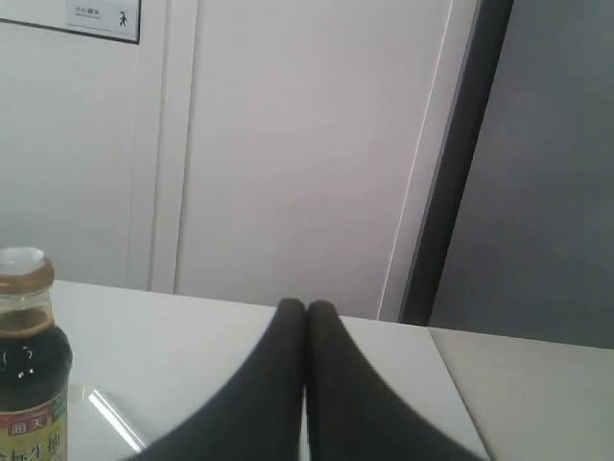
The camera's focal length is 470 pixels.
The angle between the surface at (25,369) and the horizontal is 71 deg.
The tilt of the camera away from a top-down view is 72 deg.
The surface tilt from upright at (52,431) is 4 deg.
